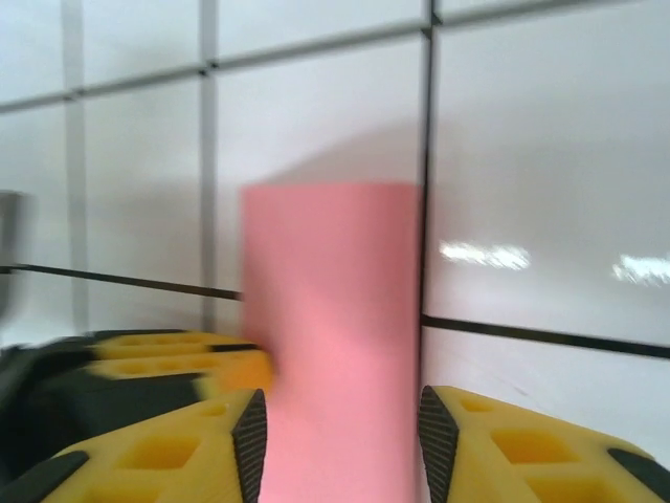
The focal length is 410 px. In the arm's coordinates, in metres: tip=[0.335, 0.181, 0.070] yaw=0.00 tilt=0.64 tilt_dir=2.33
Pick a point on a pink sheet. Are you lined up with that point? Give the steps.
Pink sheet: at (329, 288)
Spot straight below the gripper: (421, 348)
Offset right in the picture ≈ -0.036 m
Offset up in the picture ≈ 0.021 m
Picture right, in the arm's axes = (cos(yaw), sin(yaw)) = (cos(0.00), sin(0.00)) = (1.000, 0.000)
Picture up, in the arm's axes = (-sin(yaw), cos(yaw)) = (0.000, 1.000)
Move = offset right × picture right + offset up × picture up = -0.036 × (1.000, 0.000) + 0.021 × (0.000, 1.000) = (-0.036, 0.021) m
New position = tip + move = (0.335, 0.181) + (-0.036, 0.021) = (0.299, 0.202) m
Length of the move = √((-0.036)² + 0.021²) = 0.042 m
Lined up (within 0.02 m)? 0.042 ≥ 0.02, so no
